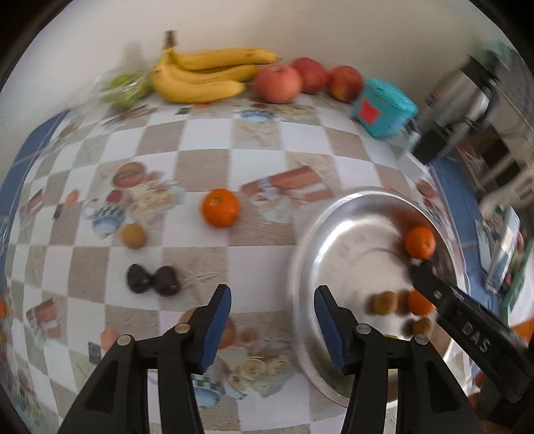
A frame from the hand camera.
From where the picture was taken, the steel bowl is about twenty-one centimetres away.
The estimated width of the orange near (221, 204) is three centimetres.
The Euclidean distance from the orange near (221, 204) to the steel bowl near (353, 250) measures fourteen centimetres.
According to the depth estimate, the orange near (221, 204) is seventeen centimetres from the camera.
